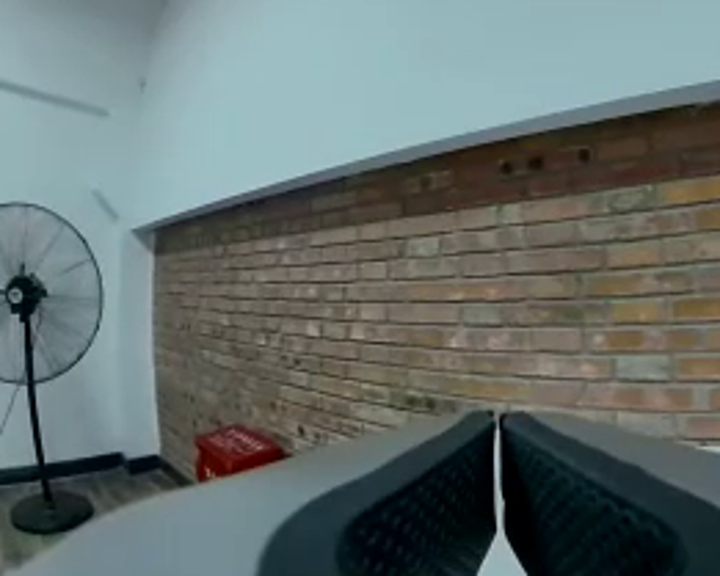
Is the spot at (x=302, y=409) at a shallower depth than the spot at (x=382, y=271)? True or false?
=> False.
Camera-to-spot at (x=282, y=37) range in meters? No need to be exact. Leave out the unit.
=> 1.3
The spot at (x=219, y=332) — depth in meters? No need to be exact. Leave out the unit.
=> 1.8
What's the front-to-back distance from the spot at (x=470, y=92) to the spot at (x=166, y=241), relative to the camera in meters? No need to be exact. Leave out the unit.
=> 1.5
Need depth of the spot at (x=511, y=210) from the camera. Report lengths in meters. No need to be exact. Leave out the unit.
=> 0.9
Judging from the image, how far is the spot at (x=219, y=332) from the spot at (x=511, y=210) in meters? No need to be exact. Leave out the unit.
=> 1.4
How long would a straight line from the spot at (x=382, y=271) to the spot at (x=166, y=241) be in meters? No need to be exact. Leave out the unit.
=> 1.6
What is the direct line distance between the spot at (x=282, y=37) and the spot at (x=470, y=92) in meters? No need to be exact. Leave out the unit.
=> 0.9
